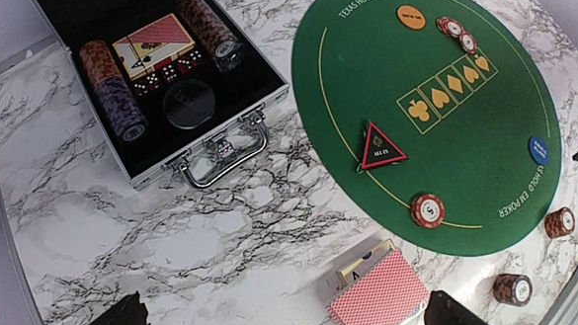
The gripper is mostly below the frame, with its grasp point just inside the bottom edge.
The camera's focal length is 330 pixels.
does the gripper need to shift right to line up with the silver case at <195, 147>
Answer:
No
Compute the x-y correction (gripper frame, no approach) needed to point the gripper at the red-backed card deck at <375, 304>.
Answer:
Right 3.5 in, down 6.8 in
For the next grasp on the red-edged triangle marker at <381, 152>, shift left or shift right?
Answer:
Right
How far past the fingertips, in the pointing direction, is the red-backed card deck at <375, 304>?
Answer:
Roughly 5.3 in
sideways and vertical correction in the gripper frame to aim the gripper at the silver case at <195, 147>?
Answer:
Left 3.6 in, down 2.3 in
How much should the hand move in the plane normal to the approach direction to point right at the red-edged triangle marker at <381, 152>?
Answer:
Right 4.5 in, down 3.1 in
